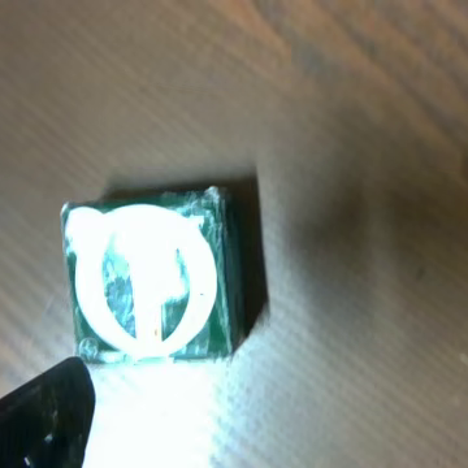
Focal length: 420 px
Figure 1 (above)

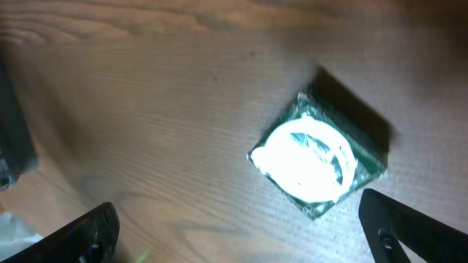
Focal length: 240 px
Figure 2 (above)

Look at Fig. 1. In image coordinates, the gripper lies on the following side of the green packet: right.
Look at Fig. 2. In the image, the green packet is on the right.
